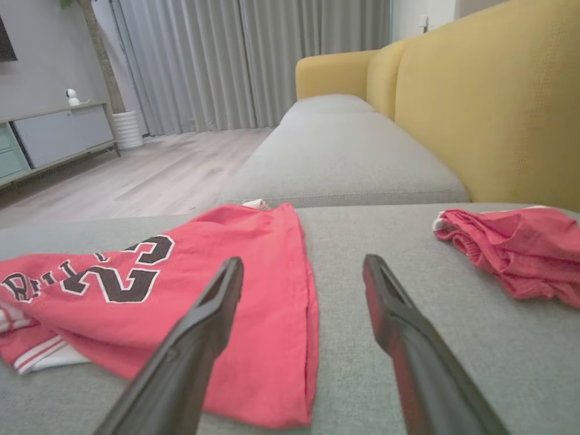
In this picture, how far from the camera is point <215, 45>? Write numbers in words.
Three hundred fifty centimetres.
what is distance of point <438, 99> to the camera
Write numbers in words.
Eighty-six centimetres.
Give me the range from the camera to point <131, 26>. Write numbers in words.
Three hundred fifty-one centimetres.
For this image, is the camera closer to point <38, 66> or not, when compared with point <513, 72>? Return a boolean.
False
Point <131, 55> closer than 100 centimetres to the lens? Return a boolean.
False
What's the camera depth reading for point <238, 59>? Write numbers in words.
Three hundred fifty-five centimetres.
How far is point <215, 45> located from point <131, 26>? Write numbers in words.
Ninety-eight centimetres.
